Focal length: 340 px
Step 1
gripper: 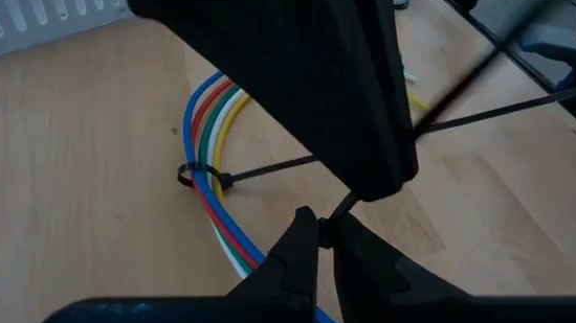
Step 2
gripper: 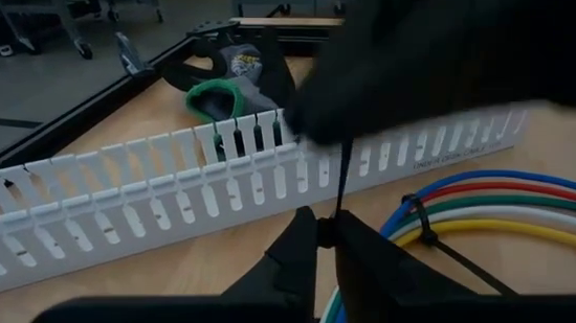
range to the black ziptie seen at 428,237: 7.5 in
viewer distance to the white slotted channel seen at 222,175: 7.4 in
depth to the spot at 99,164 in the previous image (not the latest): 7.6 in
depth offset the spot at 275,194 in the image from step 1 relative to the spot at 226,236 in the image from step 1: 1.2 in
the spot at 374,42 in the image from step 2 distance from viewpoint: 2.5 in
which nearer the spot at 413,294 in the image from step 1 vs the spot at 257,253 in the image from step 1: the spot at 413,294 in the image from step 1
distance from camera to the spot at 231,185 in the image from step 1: 7.9 in
